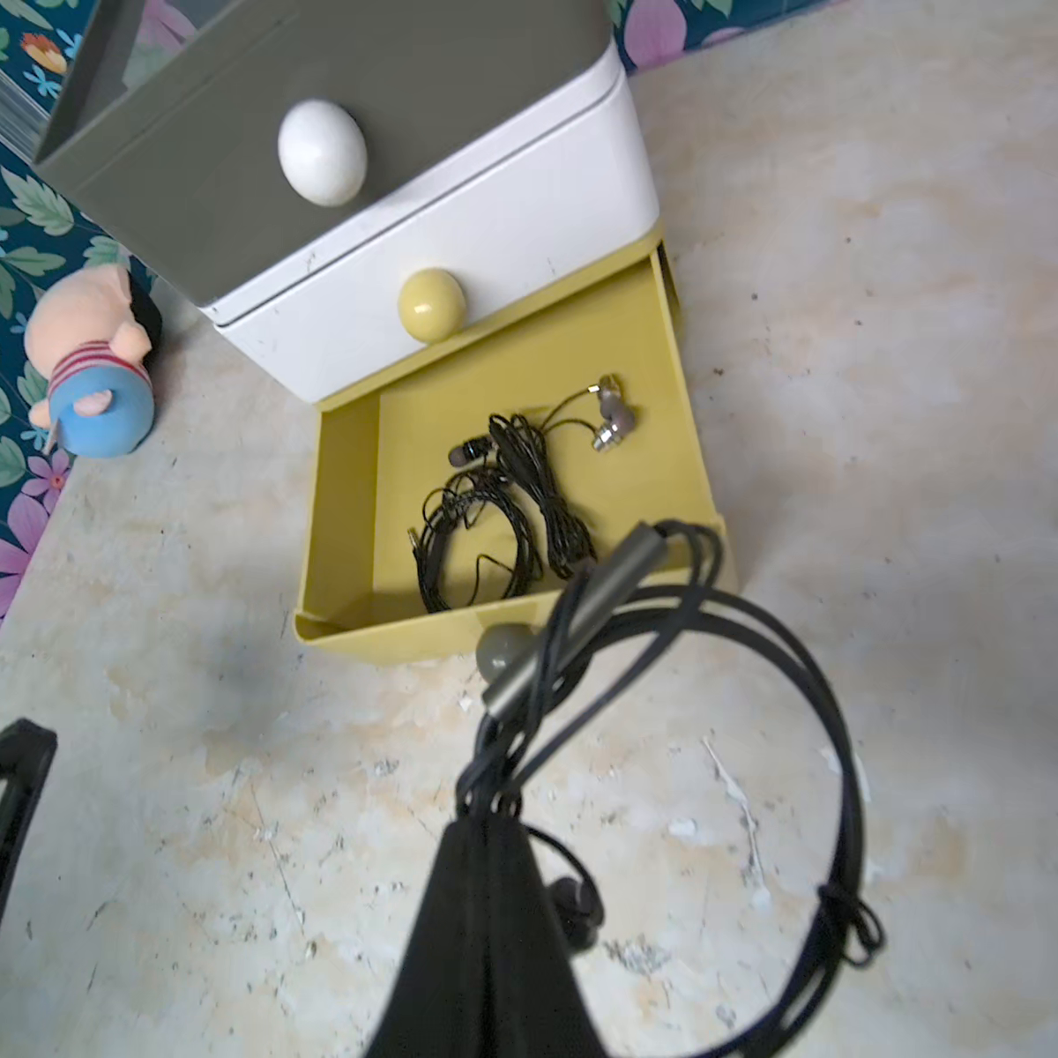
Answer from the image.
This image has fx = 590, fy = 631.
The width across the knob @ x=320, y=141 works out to 1.1 inches.
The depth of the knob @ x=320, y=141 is 7.4 inches.
